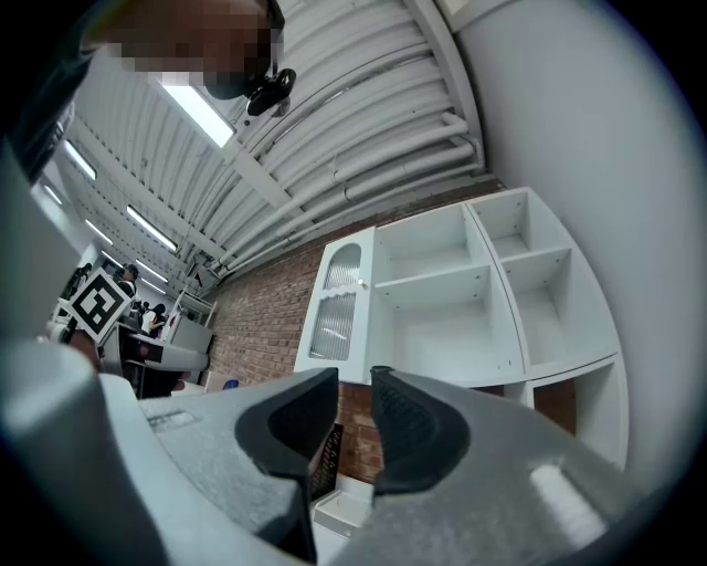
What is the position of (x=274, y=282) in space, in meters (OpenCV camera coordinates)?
(-0.887, 0.005, 1.728)

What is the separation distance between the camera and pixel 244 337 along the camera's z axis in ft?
4.891

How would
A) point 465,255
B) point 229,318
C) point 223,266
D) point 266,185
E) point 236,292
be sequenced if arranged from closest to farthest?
1. point 465,255
2. point 266,185
3. point 229,318
4. point 236,292
5. point 223,266

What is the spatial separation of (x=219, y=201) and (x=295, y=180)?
50.75 inches

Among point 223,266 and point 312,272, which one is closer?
point 312,272

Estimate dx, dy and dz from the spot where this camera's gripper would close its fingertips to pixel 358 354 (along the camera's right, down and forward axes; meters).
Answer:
(0.017, 0.164, 0.368)

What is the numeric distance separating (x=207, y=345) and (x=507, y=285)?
302.5 cm

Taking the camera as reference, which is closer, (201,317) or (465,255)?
(465,255)

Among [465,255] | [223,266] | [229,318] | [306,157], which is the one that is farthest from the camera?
[223,266]

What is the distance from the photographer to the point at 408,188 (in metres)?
1.154

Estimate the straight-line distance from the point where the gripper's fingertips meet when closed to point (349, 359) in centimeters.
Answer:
41.8

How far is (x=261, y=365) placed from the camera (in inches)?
45.57

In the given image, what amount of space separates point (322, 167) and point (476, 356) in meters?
1.869

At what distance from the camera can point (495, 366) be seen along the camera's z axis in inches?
17.21

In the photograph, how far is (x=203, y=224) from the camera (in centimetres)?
217.8

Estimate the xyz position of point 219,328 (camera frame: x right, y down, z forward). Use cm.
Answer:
(-198.4, 68.6, 199.0)

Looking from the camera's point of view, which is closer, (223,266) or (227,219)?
(227,219)

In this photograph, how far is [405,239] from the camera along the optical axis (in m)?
0.782

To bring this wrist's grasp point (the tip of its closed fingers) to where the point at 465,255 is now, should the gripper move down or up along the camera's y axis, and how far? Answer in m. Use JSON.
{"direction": "up", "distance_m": 0.178}

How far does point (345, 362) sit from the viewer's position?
485 millimetres

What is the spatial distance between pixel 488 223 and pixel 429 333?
0.554 meters

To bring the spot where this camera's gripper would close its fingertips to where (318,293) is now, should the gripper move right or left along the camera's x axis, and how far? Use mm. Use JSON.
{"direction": "left", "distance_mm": 154}

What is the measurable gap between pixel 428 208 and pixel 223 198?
2.488 m

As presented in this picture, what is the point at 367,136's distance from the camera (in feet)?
3.772

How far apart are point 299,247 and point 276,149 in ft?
3.494

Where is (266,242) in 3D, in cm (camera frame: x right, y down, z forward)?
(-105.3, -47.1, 182.4)

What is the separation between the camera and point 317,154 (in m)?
1.324
